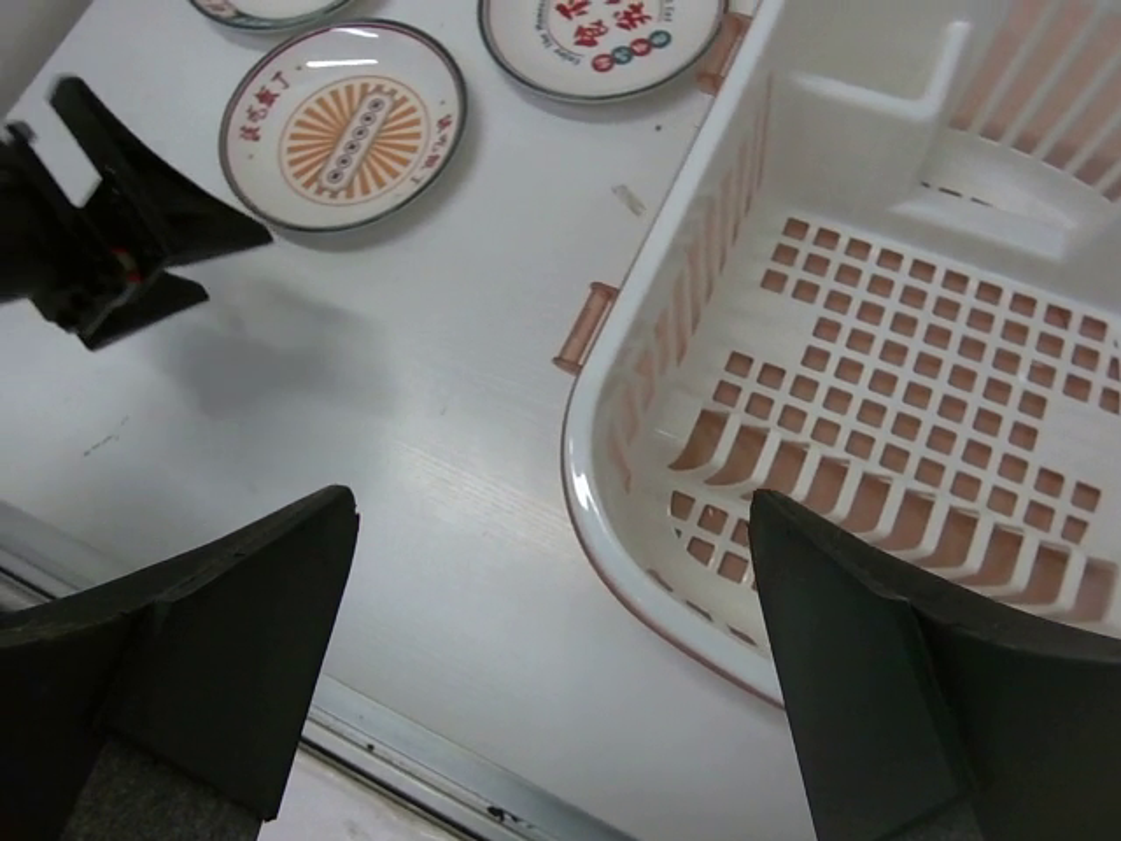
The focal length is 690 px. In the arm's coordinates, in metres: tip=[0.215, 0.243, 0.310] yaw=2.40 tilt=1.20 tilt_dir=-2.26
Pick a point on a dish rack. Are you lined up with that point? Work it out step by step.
Dish rack: pixel (862, 325)
Going straight down, the gripper lands at: (607, 568)
Gap right in the picture ≈ 0.155 m
Gap up in the picture ≈ 0.170 m
Picture right, in the arm's axes = (cos(yaw), sin(yaw)) = (cos(2.40), sin(2.40)) = (-0.737, 0.675)
Picture up, in the arm's axes = (-sin(yaw), cos(yaw)) = (-0.675, -0.737)
Move = gap right × picture right + gap up × picture up = 0.155 × (-0.737, 0.675) + 0.170 × (-0.675, -0.737) = (-0.229, -0.021) m
New position = tip + move = (0.215, 0.243) + (-0.229, -0.021) = (-0.014, 0.222) m
Distance to move = √((-0.229)² + (-0.021)²) = 0.230 m
Lined up (within 0.02 m)? 0.230 ≥ 0.02, so no
